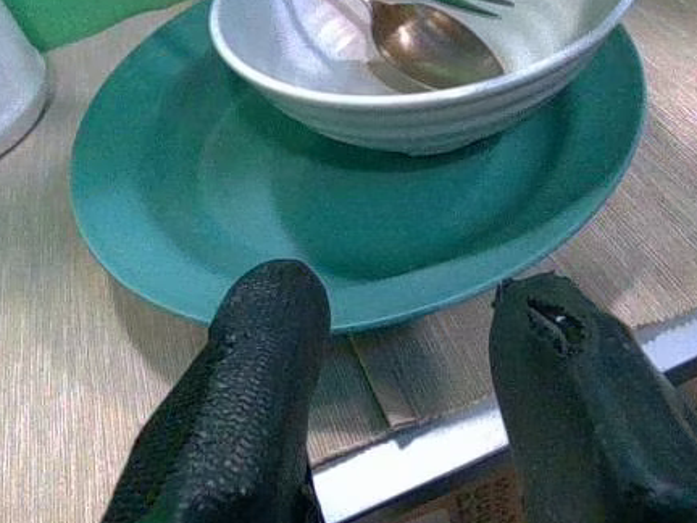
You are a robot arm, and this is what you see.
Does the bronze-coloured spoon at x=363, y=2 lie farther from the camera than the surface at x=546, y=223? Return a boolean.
True
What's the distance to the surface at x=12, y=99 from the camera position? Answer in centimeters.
33.7
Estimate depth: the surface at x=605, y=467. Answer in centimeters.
6.2
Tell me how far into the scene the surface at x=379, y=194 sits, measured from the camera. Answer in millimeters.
258
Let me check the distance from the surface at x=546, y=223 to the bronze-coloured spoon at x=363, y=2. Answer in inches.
5.3
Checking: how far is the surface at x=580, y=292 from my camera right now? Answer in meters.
0.086
